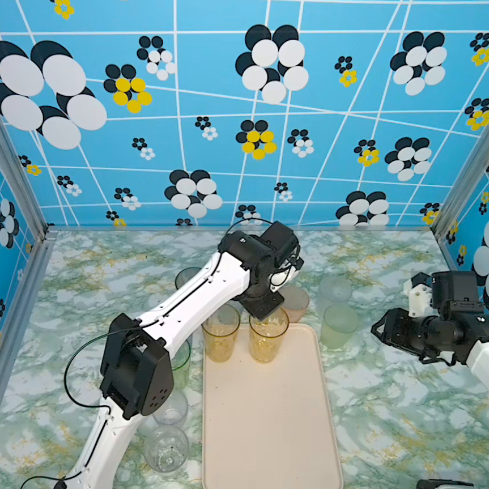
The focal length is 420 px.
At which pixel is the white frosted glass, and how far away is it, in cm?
(334, 289), 103.1 cm
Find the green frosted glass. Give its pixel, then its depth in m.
(335, 335), 0.992 m
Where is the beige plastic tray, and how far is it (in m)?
(265, 431), 0.849 m
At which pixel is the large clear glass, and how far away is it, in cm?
(166, 447), 83.8 cm
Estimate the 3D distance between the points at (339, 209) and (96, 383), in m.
0.819
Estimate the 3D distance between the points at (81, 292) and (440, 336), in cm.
83.1
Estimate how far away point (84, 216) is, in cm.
125.0
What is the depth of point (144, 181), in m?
1.143
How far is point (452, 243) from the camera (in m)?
1.217
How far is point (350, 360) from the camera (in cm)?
96.1
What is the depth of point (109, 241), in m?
1.207
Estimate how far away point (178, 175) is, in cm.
113.4
